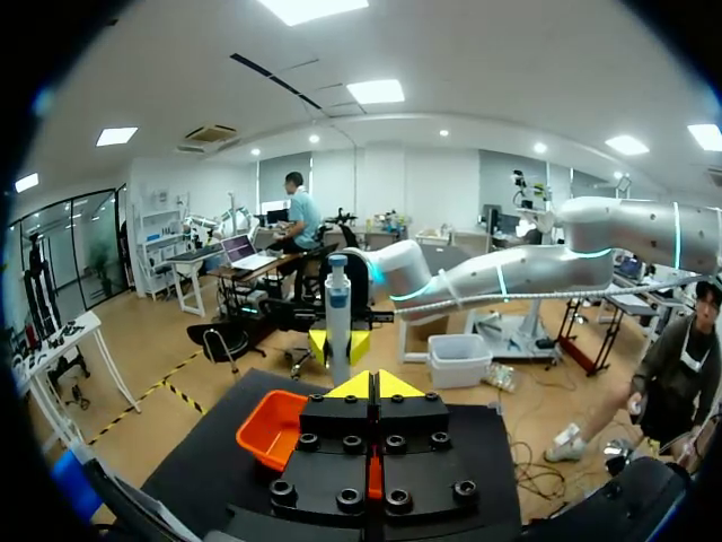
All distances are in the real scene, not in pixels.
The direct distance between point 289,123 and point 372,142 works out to 1.8 metres.
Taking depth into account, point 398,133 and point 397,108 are 1.0 metres apart.
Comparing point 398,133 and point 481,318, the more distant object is point 398,133.
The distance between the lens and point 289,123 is 3.0 metres.
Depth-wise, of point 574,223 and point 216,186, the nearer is point 574,223.
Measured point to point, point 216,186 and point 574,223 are 5.9 metres apart.
